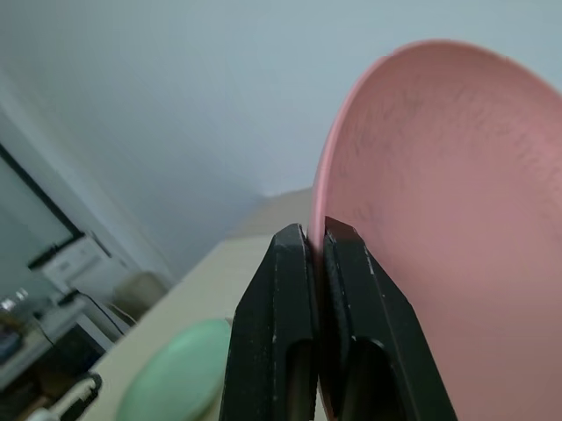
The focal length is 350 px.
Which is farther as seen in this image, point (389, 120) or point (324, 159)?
point (389, 120)

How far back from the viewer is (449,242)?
0.139 meters

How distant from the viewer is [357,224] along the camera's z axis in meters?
0.114

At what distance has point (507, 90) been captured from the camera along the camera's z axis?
16.5 cm

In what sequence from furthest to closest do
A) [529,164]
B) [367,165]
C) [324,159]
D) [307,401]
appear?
[529,164]
[367,165]
[324,159]
[307,401]

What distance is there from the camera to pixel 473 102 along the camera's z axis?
16.0 cm

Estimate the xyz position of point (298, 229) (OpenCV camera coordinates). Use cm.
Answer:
(0.5, 0.5, 8.3)

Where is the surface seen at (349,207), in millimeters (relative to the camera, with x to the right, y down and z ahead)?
(23, -1, 113)

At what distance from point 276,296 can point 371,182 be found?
7.3 cm

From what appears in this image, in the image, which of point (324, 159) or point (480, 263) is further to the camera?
point (480, 263)

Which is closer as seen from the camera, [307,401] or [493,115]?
[307,401]

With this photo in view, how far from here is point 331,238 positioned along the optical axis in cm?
7.8

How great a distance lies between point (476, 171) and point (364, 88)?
0.077 m

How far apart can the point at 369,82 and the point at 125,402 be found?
0.572 m

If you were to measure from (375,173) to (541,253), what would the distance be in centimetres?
9.4

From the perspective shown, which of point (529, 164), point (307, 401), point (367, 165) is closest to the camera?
point (307, 401)

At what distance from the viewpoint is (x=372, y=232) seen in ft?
0.388

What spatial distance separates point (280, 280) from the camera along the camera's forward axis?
2.66 inches

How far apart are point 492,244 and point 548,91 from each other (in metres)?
0.086

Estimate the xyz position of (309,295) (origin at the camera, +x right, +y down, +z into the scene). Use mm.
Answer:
(6, 16, 65)

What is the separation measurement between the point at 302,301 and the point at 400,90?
0.347 feet

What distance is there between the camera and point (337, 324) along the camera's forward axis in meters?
0.065

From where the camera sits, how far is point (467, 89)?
0.516ft
